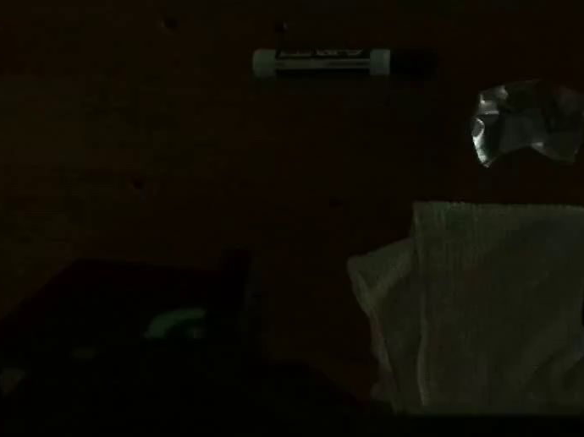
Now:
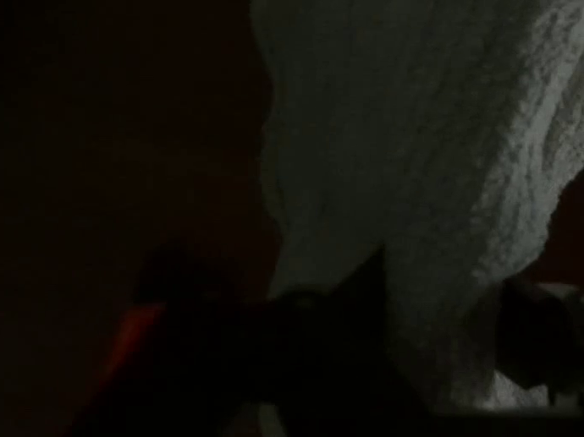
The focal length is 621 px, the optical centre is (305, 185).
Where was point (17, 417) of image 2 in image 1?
out of view
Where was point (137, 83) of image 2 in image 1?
[320, 334]
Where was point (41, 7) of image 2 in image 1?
[268, 305]
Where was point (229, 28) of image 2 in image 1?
[362, 307]
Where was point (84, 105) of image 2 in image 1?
[294, 346]
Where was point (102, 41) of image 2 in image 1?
[300, 317]
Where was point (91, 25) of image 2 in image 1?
[293, 311]
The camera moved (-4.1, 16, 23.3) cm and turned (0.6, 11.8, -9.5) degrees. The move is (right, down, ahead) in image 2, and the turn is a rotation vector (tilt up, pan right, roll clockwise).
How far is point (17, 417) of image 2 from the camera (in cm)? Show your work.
Same point in image 1: out of view, so can't triangulate
Depth ≈ 32.5 cm
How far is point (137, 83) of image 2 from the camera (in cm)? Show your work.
Same point in image 1: (320, 334)
Lens distortion: small
Without the rotation = (320, 334) rotated by (-0.6, -11.8, 9.5) degrees = (165, 334)
Shift in y = 334 − 83 = 251 px
Pixels from centre = 334 − 185 = 149 px
Depth = (focal length × move down − pixels from centre × move ahead) ÷ shift = (621 × 16 − 149 × 23.3) ÷ 251 = (9936 − 3471.7) ÷ 251 = 6464.3 ÷ 251 = 25.8 cm
